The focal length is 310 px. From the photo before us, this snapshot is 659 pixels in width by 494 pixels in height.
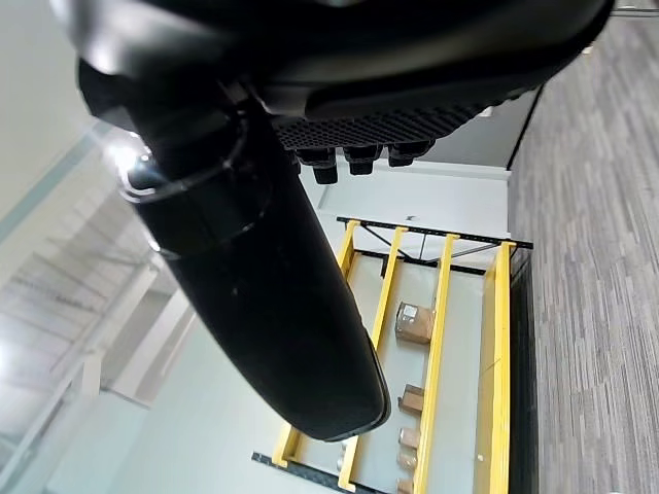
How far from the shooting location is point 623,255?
116.8 centimetres

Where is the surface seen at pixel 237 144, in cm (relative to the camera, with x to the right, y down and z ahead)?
(-1.5, -1.9, 5.3)

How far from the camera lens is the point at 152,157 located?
2.08 inches

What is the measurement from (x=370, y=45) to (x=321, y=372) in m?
0.065

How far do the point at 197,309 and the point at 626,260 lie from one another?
157.1 cm

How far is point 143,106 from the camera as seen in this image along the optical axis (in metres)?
0.049

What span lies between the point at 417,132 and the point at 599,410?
5.367ft

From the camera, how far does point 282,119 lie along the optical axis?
6.9 centimetres

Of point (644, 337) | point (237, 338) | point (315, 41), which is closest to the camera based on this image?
point (315, 41)

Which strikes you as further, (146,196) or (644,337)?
(644,337)

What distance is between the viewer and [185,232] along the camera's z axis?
56 millimetres

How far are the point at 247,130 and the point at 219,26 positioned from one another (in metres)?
0.015

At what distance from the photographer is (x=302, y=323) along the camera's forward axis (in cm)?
6.7

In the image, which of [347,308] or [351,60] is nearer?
[351,60]

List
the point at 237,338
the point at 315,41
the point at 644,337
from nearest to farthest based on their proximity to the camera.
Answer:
the point at 315,41 < the point at 237,338 < the point at 644,337

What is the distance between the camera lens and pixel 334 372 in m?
0.074

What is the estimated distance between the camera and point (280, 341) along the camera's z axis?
0.068 metres

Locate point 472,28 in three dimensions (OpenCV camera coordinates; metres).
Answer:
(0.020, -0.031, 0.043)

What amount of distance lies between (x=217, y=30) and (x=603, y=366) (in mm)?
1653

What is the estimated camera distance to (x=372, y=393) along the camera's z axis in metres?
0.083

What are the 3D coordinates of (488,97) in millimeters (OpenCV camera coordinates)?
(28, -27, 54)

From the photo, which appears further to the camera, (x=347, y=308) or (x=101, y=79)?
(x=347, y=308)
